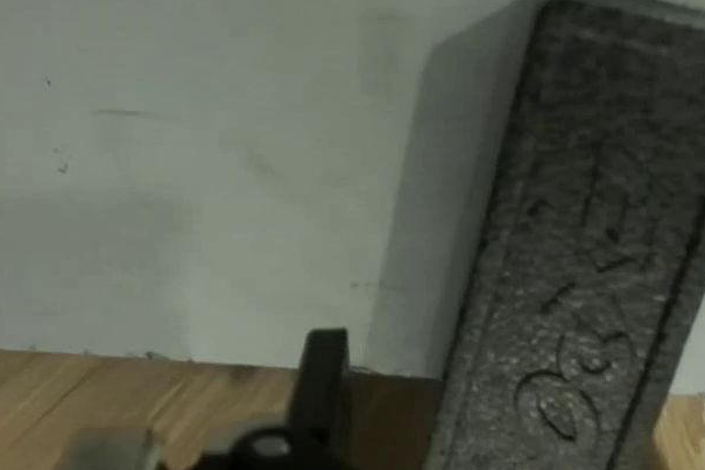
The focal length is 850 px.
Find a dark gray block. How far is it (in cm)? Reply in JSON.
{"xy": [608, 259], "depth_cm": 18.5}
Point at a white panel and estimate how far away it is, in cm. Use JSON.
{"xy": [154, 142], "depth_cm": 22.1}
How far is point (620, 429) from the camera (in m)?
0.197
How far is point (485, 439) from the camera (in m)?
0.206
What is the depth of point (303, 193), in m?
0.218
